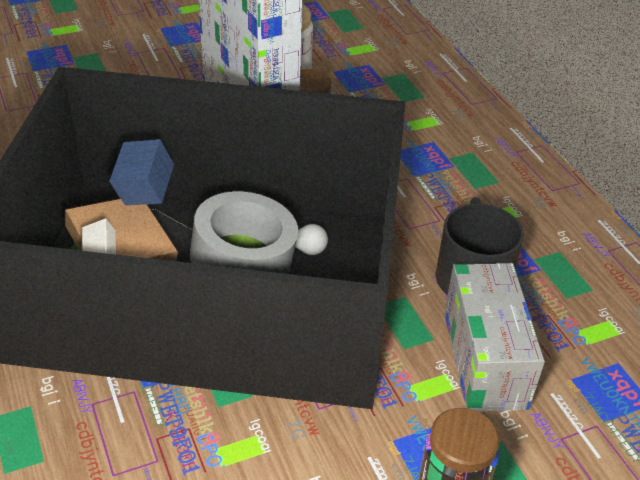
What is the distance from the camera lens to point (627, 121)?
8.044 feet

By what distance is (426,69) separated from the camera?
138.3 cm

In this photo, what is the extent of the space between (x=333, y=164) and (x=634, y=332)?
0.391 meters

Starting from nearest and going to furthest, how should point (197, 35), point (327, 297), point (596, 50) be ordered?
point (327, 297)
point (197, 35)
point (596, 50)

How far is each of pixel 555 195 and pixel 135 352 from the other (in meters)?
0.584

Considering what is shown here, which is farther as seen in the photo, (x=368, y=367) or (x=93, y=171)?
(x=93, y=171)

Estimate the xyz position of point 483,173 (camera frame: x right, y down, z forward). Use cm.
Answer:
(21.7, -8.8, 120.1)

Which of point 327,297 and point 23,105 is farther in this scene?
point 23,105

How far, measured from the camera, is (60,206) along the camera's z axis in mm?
1074

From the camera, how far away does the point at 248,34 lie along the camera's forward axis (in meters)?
1.052

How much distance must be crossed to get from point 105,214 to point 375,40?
636mm

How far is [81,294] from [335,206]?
37.7 centimetres

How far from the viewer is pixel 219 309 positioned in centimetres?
84.1

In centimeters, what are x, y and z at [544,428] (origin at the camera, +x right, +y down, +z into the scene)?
(22.4, 18.8, 90.5)

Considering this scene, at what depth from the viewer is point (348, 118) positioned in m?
1.032

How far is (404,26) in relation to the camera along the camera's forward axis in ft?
4.841

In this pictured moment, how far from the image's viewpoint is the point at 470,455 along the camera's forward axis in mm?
736
